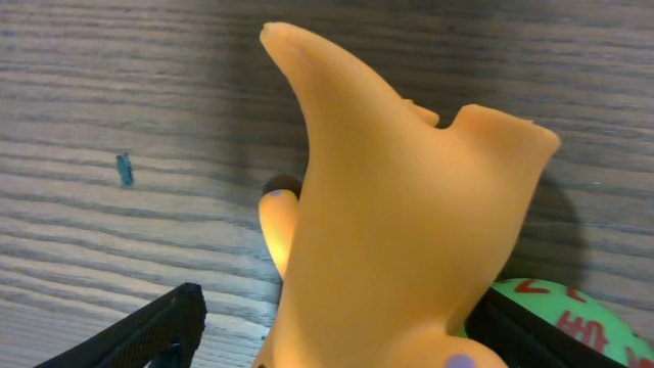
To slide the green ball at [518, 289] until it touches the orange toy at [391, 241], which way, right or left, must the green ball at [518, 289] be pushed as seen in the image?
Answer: left
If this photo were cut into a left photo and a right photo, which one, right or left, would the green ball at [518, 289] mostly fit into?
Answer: right
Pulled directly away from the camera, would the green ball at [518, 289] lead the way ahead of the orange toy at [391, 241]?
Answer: yes
